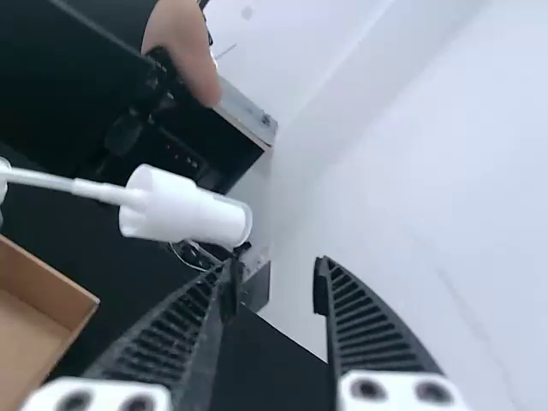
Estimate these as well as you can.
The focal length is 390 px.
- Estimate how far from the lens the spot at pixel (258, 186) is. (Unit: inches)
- ~65.3 in
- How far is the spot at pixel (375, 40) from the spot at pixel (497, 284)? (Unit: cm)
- ~110.5 cm
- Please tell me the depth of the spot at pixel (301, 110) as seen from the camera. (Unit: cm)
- ~166.3 cm
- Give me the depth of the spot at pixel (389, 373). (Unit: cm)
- ~8.3 cm
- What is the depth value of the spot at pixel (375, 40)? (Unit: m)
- ~1.408 m
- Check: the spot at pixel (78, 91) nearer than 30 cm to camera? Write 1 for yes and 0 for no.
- 0
